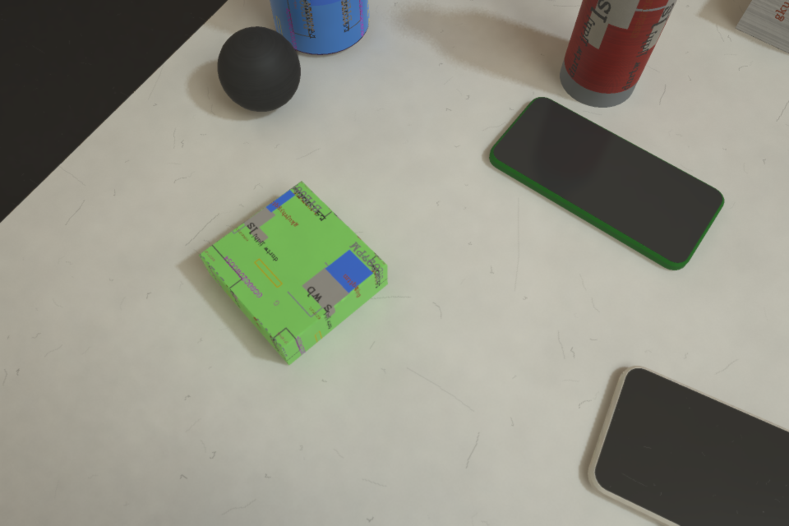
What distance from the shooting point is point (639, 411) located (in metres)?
0.355

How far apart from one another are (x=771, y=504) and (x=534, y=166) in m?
0.238

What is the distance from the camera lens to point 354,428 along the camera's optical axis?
0.359 m

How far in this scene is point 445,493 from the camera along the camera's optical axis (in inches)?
13.51

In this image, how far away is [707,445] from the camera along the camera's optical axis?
0.346 metres

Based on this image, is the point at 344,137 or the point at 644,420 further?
the point at 344,137

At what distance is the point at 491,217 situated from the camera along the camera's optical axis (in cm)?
42.2

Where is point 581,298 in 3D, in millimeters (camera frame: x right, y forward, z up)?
(116, 395, -22)

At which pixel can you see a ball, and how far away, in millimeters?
[259, 69], 416 millimeters

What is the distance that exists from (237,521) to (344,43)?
0.337 m

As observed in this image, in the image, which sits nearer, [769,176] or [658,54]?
[769,176]

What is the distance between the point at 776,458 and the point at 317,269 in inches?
10.71

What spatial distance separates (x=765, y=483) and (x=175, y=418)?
323 mm

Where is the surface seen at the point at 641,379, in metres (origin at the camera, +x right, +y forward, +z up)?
(0.141, 0.363, -0.066)

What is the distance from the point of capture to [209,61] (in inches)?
19.08

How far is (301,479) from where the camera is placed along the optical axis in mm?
346

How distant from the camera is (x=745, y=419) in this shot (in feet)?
1.157

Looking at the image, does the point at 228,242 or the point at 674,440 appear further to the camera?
the point at 228,242
